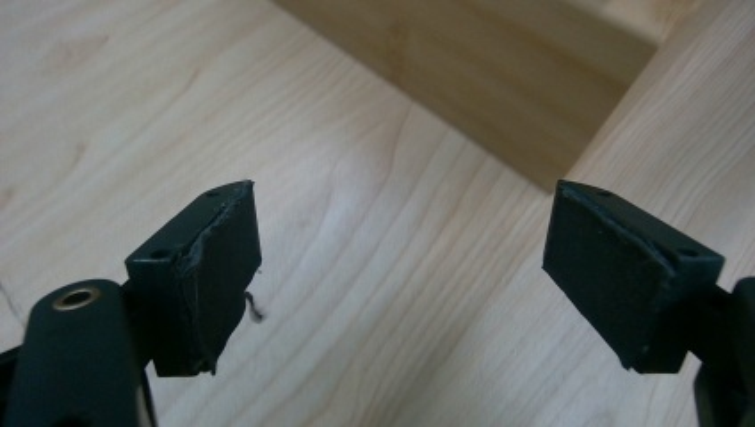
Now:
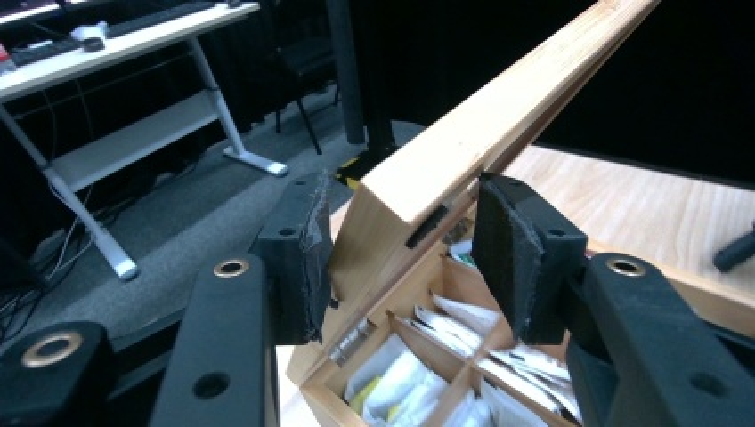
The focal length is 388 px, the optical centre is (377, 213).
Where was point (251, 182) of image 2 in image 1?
out of view
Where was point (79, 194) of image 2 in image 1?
out of view
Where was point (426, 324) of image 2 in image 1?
out of view
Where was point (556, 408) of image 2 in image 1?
out of view
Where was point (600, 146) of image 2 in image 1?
out of view
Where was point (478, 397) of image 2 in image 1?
out of view
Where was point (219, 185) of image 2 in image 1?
out of view
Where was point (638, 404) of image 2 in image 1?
on the gripper
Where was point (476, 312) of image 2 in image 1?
out of view
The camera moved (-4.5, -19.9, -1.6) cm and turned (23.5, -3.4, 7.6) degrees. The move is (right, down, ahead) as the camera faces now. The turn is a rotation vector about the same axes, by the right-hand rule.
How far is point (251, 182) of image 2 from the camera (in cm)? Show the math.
Match in image 1: out of view, so can't triangulate
Estimated depth ≈ 191.1 cm
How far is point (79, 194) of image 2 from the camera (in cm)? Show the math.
Match in image 1: out of view, so can't triangulate
Estimated depth ≈ 173.1 cm
